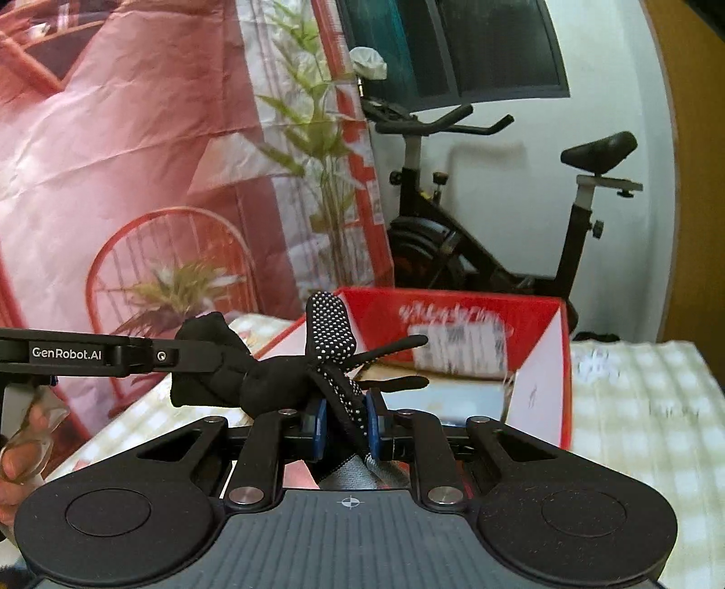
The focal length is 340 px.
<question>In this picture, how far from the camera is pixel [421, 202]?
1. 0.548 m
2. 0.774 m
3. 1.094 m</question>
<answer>3</answer>
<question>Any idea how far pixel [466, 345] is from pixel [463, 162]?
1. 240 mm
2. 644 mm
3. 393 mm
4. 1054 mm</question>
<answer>4</answer>
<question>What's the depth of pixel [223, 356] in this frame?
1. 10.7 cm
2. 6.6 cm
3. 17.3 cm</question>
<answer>3</answer>
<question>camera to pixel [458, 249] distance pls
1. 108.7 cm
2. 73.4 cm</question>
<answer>1</answer>
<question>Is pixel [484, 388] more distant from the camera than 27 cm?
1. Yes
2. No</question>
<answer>1</answer>
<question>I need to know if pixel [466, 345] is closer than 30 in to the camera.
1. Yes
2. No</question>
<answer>1</answer>
